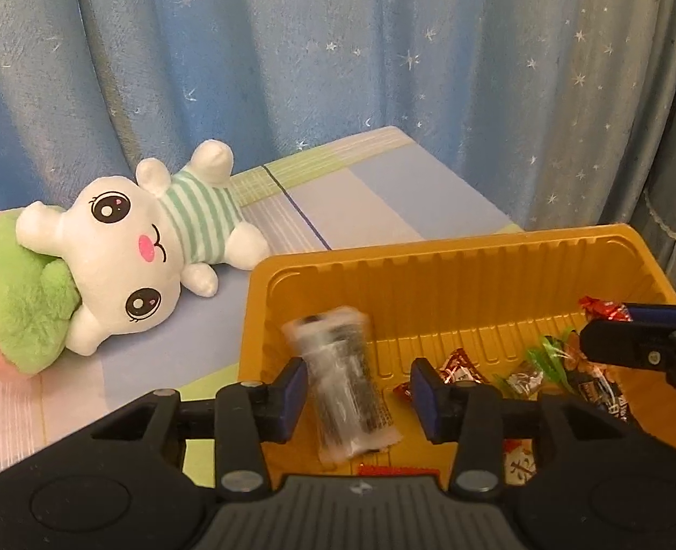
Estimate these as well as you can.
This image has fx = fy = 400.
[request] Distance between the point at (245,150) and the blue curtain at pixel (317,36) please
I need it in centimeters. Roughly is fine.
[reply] My estimate is 19cm.
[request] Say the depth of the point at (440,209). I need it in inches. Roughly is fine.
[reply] The depth is 15in.
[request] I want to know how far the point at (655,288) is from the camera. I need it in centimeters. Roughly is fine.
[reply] Depth: 20cm.
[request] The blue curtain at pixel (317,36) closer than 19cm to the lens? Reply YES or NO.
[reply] NO.
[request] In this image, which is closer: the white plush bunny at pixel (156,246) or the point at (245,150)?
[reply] The white plush bunny at pixel (156,246) is closer.
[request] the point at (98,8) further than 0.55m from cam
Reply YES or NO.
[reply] NO.
